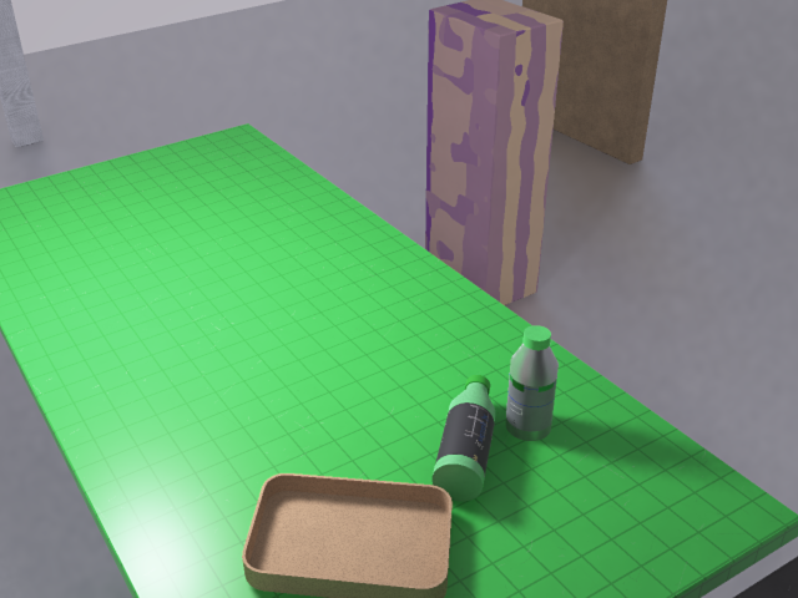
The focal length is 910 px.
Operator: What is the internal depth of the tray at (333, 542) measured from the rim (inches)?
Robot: about 1.0 inches
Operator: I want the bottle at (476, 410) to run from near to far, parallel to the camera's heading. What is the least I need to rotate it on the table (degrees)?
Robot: about 12°
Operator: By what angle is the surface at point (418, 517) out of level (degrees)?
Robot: about 0°
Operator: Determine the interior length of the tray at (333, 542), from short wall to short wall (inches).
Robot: about 7.9 inches
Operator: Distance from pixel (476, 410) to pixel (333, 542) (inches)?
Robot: about 9.0 inches
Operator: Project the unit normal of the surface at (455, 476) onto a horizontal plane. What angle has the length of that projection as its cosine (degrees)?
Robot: about 0°
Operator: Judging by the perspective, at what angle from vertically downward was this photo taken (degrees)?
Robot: about 56°
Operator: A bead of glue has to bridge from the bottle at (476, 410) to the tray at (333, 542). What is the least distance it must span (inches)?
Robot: about 0.4 inches
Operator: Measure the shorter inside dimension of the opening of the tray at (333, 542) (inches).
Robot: about 5.3 inches
